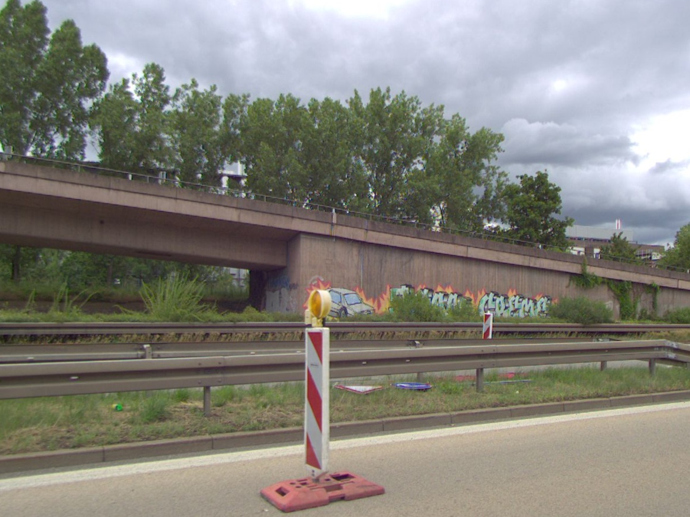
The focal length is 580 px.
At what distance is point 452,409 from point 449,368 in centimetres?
202

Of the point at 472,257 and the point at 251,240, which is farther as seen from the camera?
the point at 472,257

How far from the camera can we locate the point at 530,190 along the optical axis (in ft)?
176

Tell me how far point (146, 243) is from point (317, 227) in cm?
893

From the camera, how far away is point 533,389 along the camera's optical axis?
27.1ft

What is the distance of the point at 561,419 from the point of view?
7154 mm

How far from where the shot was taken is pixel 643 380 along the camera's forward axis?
9442 millimetres

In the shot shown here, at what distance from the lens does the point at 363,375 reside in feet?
28.3

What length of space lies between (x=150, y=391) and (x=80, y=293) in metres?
31.7

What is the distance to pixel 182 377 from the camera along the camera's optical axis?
19.9ft

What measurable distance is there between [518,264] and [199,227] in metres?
20.6

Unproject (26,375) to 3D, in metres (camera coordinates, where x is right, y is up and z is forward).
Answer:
(-2.99, -1.06, 5.42)

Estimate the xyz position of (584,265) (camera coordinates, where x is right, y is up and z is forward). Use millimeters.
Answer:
(16631, -502, 40458)

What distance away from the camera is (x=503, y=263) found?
124 feet

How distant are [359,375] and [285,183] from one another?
143ft

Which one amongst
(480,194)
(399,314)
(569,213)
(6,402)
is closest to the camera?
(6,402)

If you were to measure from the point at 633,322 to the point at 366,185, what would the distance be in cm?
3037

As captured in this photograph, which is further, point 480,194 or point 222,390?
point 480,194

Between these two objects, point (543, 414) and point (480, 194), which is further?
point (480, 194)

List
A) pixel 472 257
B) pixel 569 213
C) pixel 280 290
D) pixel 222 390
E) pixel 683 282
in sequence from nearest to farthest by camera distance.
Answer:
pixel 222 390 < pixel 280 290 < pixel 472 257 < pixel 683 282 < pixel 569 213

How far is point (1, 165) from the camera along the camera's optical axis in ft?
83.5

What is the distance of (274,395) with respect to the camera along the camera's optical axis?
6888 mm

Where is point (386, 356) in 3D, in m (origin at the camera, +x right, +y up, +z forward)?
(0.54, -1.22, 7.41)
